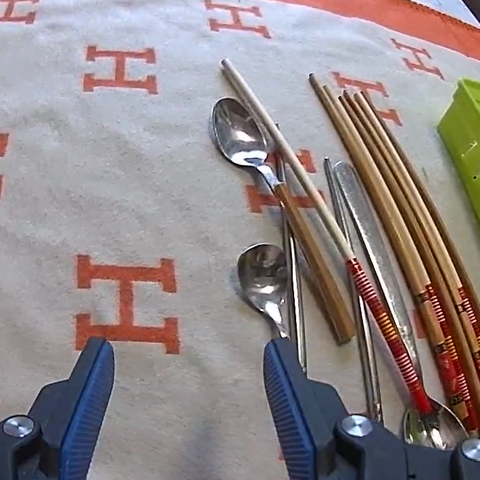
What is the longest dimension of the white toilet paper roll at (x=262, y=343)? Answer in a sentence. This photo doesn't show any white toilet paper roll.
